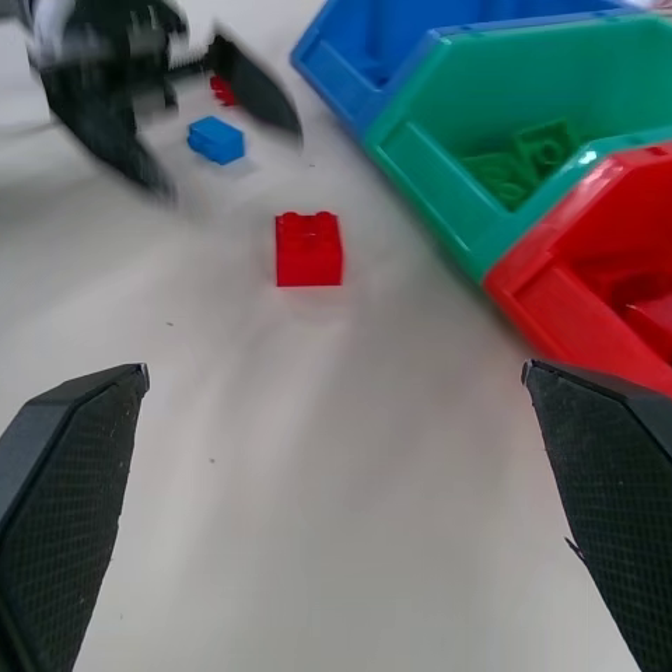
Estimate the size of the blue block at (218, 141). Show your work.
Real size: about 3.6 cm
Edge pixels: (189, 127), (244, 154)
Size in the image = sqrt((244 - 189)^2 + (154 - 127)^2) = 61 px
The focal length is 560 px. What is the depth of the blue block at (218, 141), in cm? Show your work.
Depth = focal length * real size / size in the image = 560 * 3.6 / 61 = 33.0 cm
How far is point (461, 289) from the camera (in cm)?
26.7
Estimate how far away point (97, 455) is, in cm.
7.8
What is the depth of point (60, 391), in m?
0.081
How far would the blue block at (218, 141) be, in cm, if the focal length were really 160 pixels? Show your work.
Depth = focal length * real size / size in the image = 160 * 3.6 / 61 = 9.4 cm
